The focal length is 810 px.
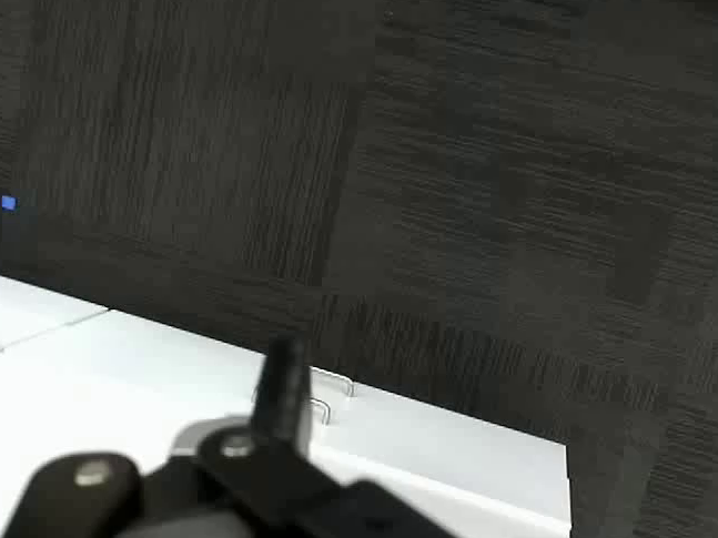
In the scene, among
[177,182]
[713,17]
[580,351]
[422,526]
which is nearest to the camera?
[422,526]

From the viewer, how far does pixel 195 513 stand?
0.363 feet

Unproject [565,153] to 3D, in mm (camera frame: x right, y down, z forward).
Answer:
(330, -184, 1298)

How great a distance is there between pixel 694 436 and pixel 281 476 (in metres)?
1.359

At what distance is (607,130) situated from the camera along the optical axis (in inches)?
50.25

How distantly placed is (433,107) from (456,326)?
37.0cm

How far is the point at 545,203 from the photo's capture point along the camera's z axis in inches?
51.87

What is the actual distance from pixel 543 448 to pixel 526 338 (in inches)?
8.39

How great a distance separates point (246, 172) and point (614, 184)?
619 millimetres

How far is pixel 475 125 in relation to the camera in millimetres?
1323

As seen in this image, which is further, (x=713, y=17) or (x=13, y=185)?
(x=13, y=185)

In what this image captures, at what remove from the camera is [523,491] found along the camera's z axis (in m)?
1.044

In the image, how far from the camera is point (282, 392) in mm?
133

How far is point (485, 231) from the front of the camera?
134.8 cm

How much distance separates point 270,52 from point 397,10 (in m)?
0.227

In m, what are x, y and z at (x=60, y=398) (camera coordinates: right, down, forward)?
(-0.373, 0.163, 1.025)

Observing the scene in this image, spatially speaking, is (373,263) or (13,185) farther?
(13,185)

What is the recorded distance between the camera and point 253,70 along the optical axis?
1.398 metres

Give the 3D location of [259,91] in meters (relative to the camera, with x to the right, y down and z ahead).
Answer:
(-0.169, -0.302, 1.401)

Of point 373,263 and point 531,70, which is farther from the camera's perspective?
point 373,263

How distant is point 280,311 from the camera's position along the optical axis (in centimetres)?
146.2

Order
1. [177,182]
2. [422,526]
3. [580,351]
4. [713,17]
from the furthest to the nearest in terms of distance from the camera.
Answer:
1. [177,182]
2. [580,351]
3. [713,17]
4. [422,526]

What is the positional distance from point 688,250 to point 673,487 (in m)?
0.401
